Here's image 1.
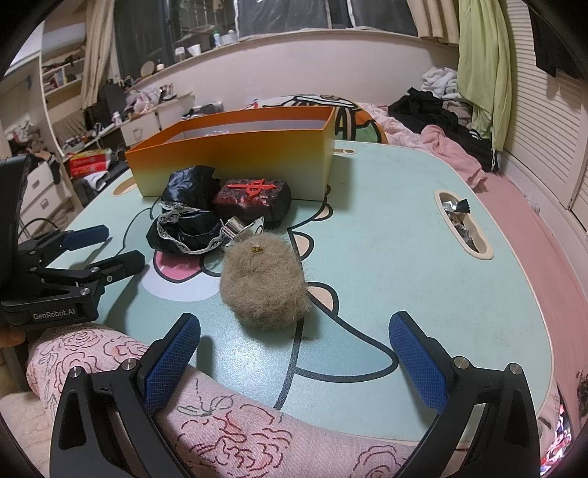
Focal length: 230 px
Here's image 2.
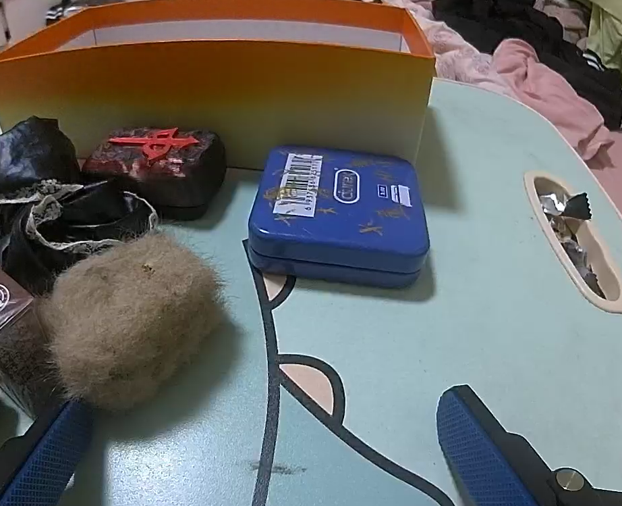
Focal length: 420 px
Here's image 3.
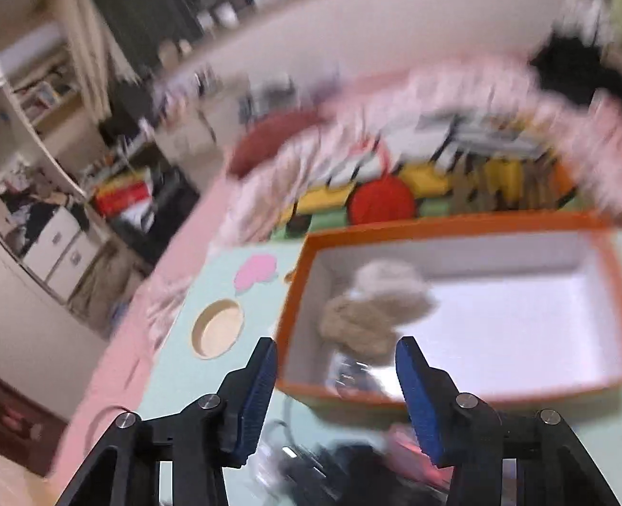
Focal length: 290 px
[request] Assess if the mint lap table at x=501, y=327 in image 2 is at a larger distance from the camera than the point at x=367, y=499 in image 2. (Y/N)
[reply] Y.
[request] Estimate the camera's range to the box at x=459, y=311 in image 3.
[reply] Approx. 20.9 centimetres.
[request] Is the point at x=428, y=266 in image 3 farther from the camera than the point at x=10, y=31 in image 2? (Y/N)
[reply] N.
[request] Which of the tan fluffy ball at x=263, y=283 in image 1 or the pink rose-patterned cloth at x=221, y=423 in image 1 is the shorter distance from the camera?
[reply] The pink rose-patterned cloth.
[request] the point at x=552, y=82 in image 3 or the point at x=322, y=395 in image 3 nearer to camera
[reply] The point at x=322, y=395 in image 3.
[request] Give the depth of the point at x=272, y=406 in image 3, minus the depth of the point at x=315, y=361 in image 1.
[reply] 12.2 centimetres.
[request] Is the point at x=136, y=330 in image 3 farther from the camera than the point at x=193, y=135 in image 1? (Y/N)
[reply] Y.
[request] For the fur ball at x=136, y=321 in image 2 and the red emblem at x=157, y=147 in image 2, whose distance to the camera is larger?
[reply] The red emblem.
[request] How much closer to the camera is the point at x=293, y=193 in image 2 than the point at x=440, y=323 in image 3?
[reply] 5.9 centimetres.
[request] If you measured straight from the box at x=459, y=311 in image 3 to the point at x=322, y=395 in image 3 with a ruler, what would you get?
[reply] Approx. 13.0 centimetres.
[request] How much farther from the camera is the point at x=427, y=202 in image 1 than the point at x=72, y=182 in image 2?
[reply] 5.4 centimetres.
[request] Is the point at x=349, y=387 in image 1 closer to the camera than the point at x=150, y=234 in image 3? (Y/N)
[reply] Y.
